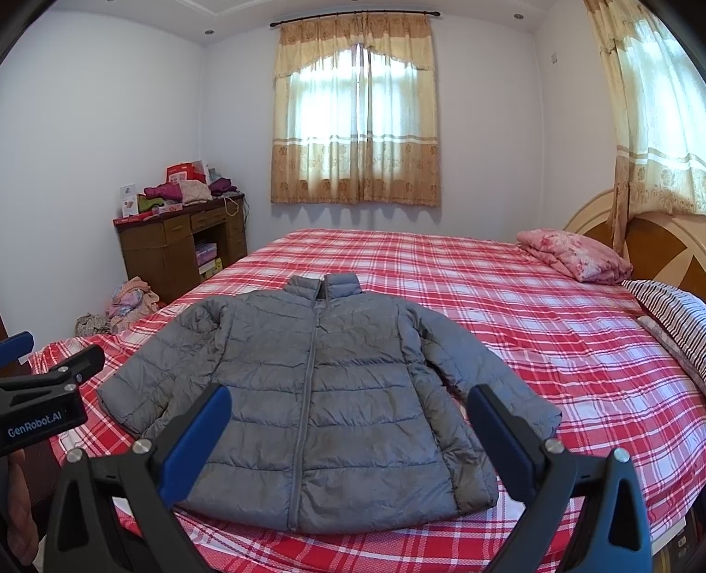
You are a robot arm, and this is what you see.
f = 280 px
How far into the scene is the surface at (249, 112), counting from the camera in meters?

Approximately 2.29 m.

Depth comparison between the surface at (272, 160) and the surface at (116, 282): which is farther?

The surface at (272, 160).

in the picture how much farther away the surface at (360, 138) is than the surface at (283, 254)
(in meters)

Approximately 0.98 m.

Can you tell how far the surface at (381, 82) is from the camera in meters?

Approximately 1.97 m.

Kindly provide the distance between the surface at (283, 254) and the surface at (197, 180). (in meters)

Approximately 1.76 m.

